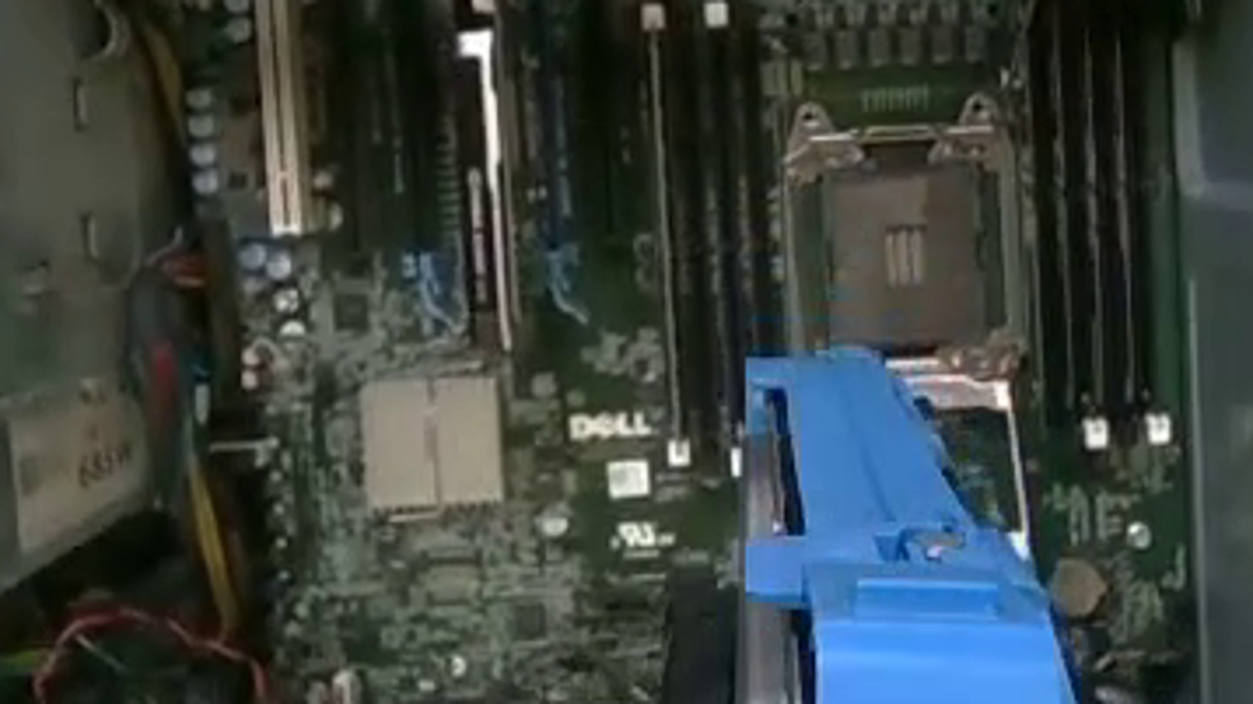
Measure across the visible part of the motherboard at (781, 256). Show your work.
True size ≈ 31.4 cm
Endpoints: (229, 320), (1171, 212)
Size in the image = √((1171 - 229)² + (320 - 212)²) = 948 px
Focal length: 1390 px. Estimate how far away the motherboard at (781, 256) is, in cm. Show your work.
Distance from the camera = focal length × true size / size in the image = 1390 × 31.4 / 948 = 46.0 cm
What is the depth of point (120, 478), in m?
0.410
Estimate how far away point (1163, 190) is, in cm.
46.2
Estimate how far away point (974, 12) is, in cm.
45.8
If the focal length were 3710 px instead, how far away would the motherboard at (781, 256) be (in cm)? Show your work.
Distance from the camera = focal length × true size / size in the image = 3710 × 31.4 / 948 = 122.9 cm
